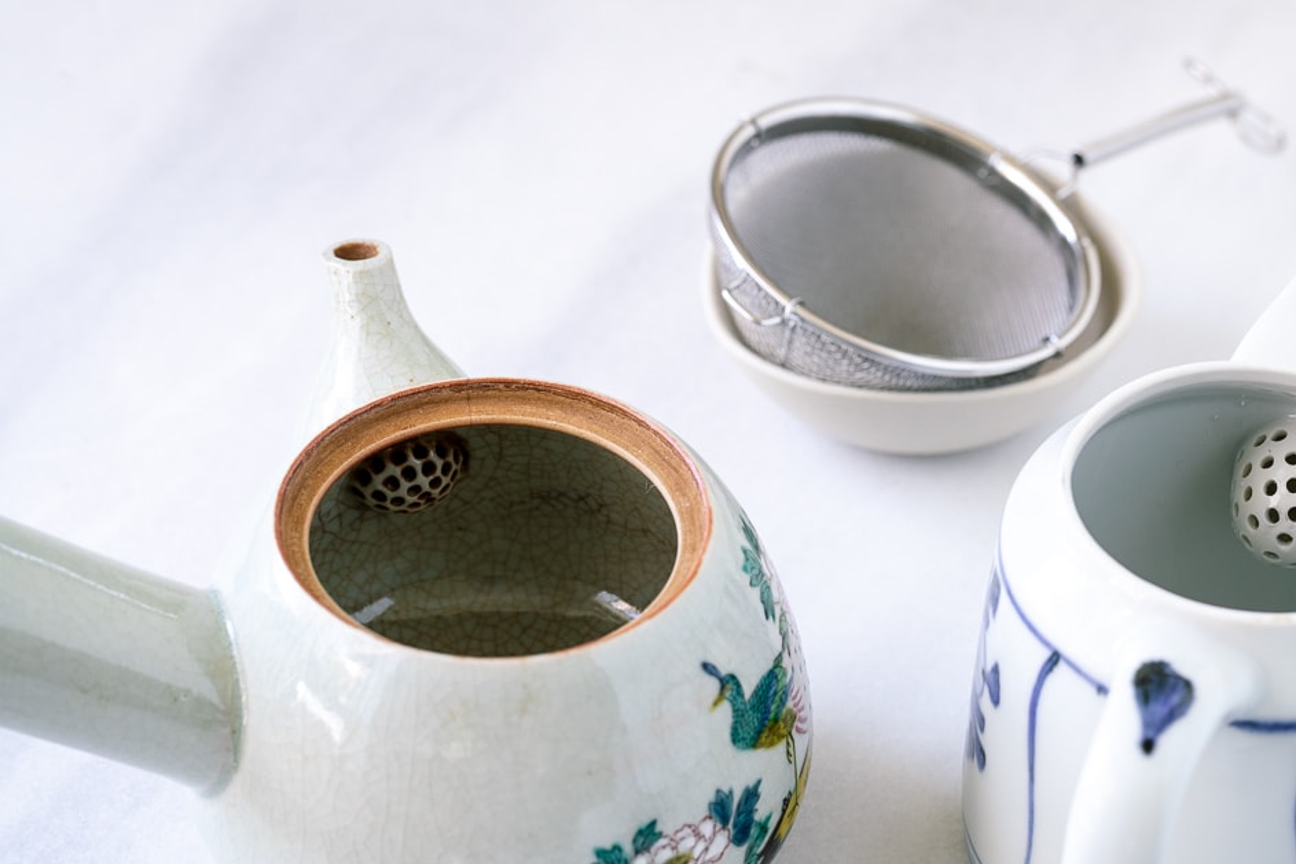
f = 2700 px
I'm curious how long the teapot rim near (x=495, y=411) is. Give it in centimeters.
around 7.4 centimeters

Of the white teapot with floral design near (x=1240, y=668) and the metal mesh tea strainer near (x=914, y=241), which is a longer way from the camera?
The metal mesh tea strainer is deeper.

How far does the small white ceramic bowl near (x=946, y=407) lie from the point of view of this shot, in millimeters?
About 579 millimeters from the camera.

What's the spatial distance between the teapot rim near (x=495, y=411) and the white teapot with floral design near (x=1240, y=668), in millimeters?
It comes to 143 millimeters.

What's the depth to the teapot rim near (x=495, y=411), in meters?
Maybe 0.481 meters.

